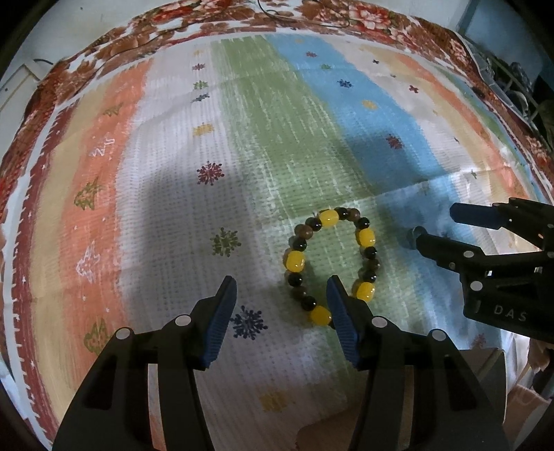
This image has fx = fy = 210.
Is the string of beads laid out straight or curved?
Curved, in an open loop
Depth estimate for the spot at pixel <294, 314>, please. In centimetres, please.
13.2 cm.
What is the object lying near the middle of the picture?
It is a string of black, brown and yellow beads, like a bracelet or necklace.
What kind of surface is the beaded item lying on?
A striped, patterned cloth
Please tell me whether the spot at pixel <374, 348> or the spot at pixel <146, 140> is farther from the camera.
The spot at pixel <146, 140>.
